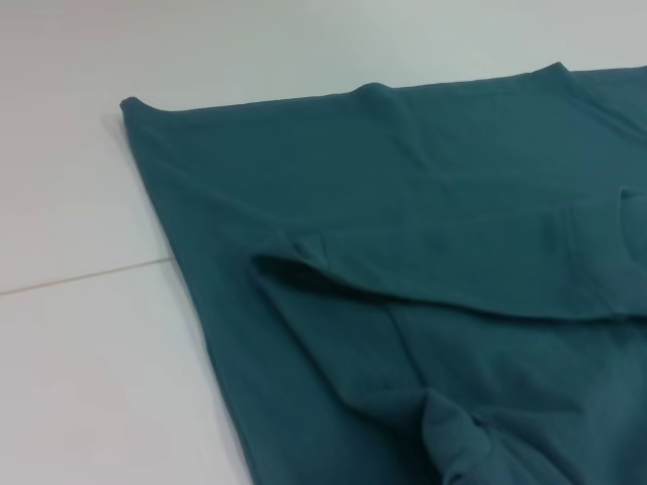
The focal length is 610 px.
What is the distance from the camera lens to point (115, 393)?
251mm

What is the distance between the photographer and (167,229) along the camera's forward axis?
334 millimetres

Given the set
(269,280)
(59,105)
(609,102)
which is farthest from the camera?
(609,102)

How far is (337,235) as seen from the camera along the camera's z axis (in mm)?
344

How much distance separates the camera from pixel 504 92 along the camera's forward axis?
51.5cm

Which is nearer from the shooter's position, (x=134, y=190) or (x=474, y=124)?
(x=134, y=190)

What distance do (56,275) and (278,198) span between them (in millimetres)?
130

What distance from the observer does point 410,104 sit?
47.8 centimetres

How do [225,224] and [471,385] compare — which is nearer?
[471,385]

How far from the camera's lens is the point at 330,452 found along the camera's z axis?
0.780 ft

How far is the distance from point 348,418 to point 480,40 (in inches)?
18.83

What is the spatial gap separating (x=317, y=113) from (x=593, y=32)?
0.390m

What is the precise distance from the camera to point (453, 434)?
0.245 meters

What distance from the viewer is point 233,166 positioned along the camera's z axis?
0.388 meters

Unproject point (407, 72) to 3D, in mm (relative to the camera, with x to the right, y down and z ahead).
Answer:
(79, -152, 537)

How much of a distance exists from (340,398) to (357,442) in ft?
0.064

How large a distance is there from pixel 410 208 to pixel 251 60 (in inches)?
8.98

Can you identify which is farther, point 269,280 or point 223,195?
point 223,195

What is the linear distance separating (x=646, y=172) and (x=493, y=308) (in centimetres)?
20.8

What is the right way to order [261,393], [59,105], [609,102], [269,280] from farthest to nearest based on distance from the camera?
1. [609,102]
2. [59,105]
3. [269,280]
4. [261,393]

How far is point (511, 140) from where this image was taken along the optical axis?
1.486ft

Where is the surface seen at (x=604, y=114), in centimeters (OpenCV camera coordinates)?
(23.2, -10.7, 50.3)

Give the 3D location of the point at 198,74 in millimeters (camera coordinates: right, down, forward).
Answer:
(-93, -136, 488)
